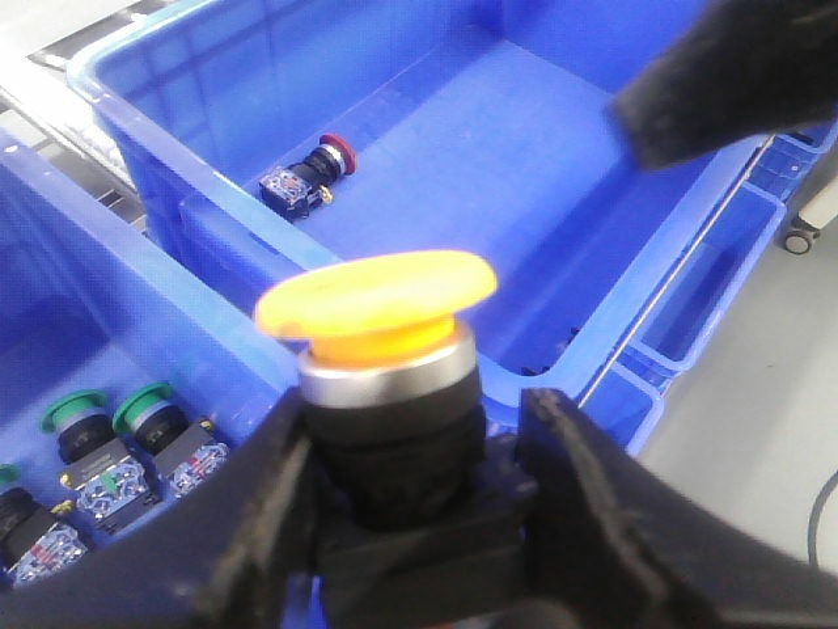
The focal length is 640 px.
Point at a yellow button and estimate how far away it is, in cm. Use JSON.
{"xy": [371, 311], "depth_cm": 7.9}
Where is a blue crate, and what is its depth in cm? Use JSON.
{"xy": [469, 104], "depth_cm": 60.6}
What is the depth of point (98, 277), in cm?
33.6
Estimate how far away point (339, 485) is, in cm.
8.9
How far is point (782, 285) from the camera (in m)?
1.44
